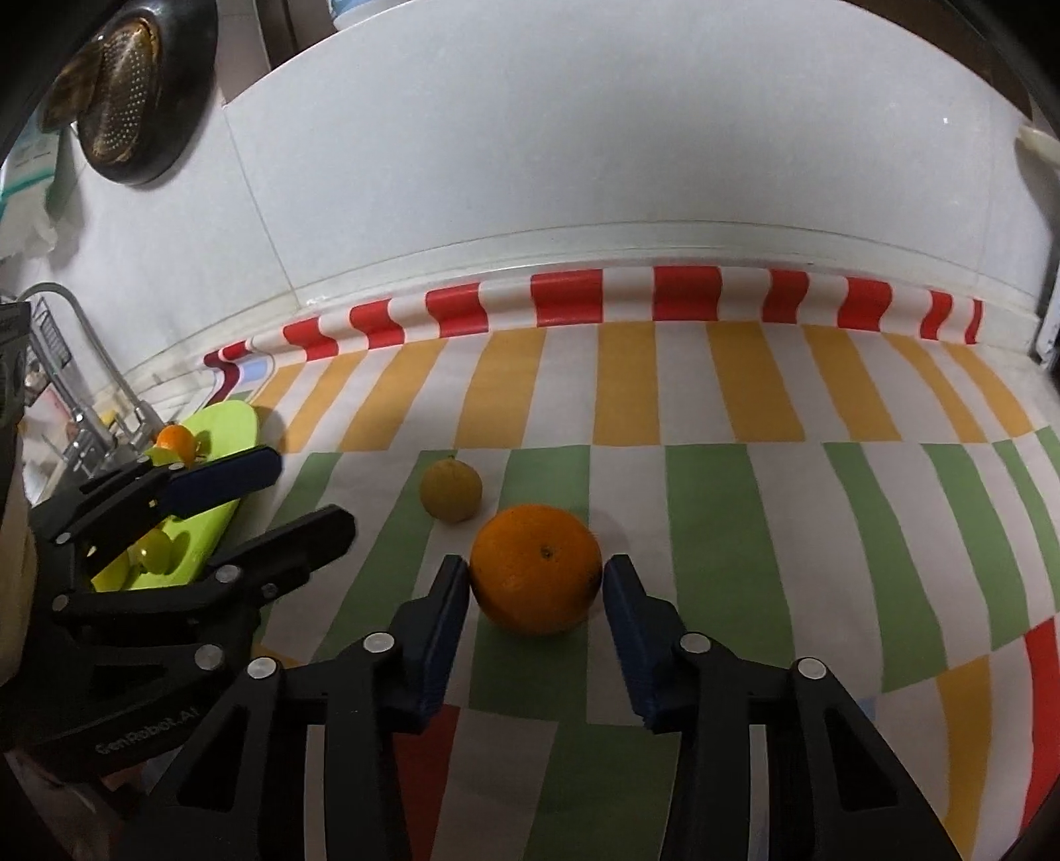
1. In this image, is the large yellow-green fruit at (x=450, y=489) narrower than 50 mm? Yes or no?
Yes
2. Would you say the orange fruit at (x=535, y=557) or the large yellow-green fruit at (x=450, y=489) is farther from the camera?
The large yellow-green fruit
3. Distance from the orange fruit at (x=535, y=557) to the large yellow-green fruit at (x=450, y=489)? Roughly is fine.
56 mm
